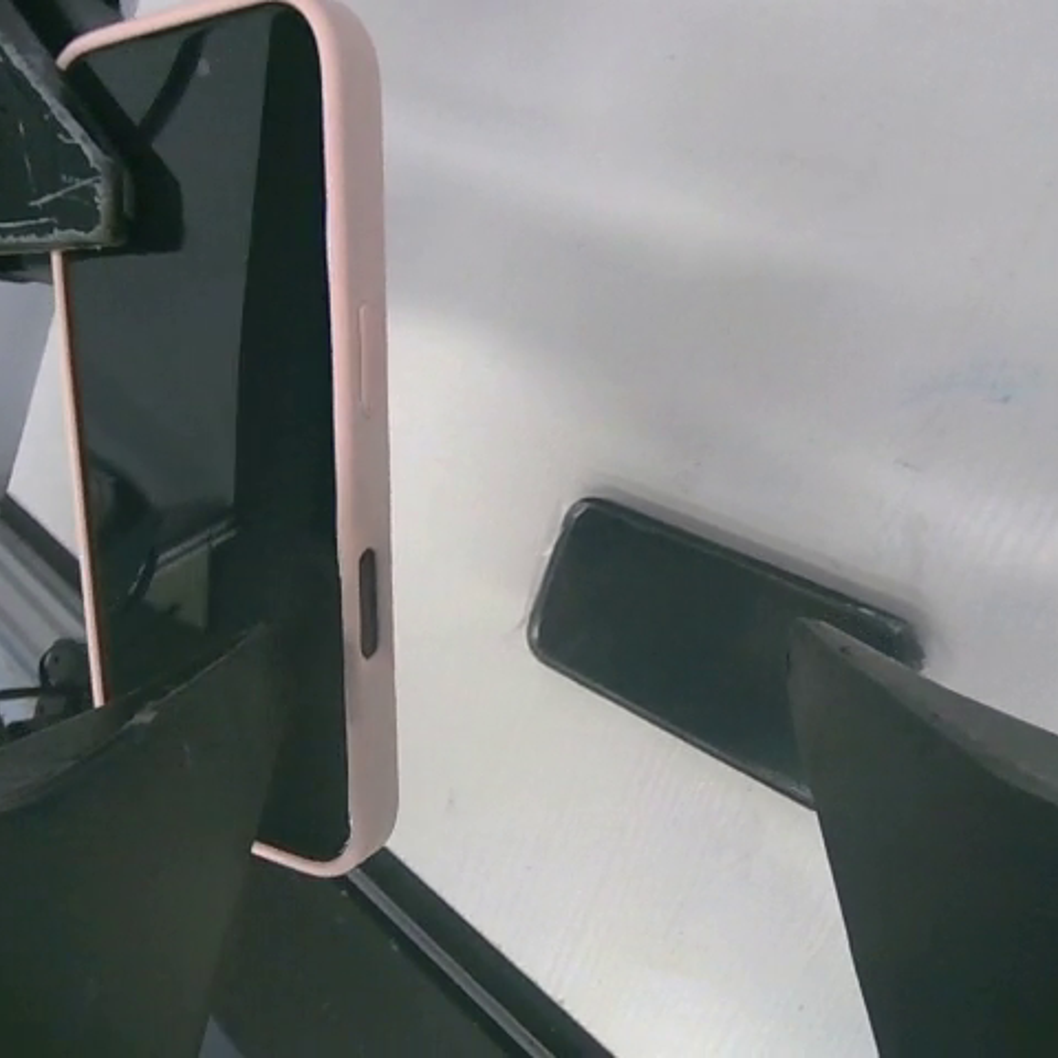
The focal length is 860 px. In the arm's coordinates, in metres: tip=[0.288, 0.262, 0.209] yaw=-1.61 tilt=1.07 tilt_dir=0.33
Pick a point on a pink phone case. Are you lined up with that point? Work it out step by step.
Pink phone case: at (349, 56)
Spot straight below the gripper: (839, 621)
Offset right in the image ≈ -0.005 m
Offset up in the image ≈ 0.088 m
Image right, in the arm's axes = (cos(yaw), sin(yaw)) = (cos(-1.61), sin(-1.61)) = (-0.039, -0.999)
Image up, in the arm's axes = (-sin(yaw), cos(yaw)) = (0.999, -0.039)
Move = offset right × image right + offset up × image up = -0.005 × (-0.039, -0.999) + 0.088 × (0.999, -0.039) = (0.088, 0.002) m
Target = tip + move = (0.288, 0.262) + (0.088, 0.002) = (0.376, 0.264) m
Length of the move = √(0.088² + 0.002²) = 0.088 m
Lined up (within 0.02 m)? 0.088 ≥ 0.02, so no
